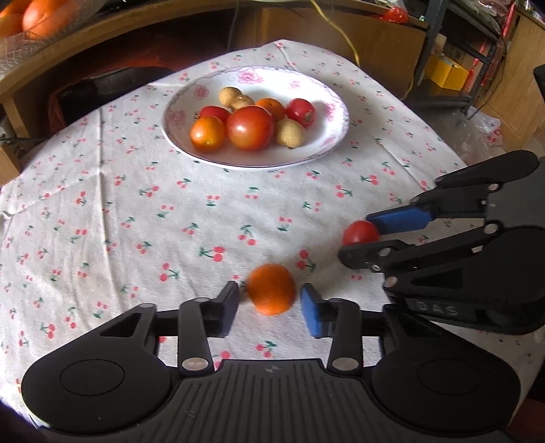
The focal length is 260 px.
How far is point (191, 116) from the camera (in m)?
0.245
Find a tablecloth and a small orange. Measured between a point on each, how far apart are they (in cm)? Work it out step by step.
Tablecloth: pixel (136, 204), depth ≈ 20.2 cm
Small orange: pixel (271, 289), depth ≈ 14.0 cm
Offset across the image ≈ 13.2 cm
Depth offset = 20.2 − 14.0 = 6.2 cm
Distance = √(offset across the image² + depth offset²) = √(13.2² + 6.2²) = 14.6 cm
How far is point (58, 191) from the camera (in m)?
0.203
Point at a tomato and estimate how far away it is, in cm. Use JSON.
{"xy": [359, 232], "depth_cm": 17.3}
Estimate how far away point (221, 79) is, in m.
0.266
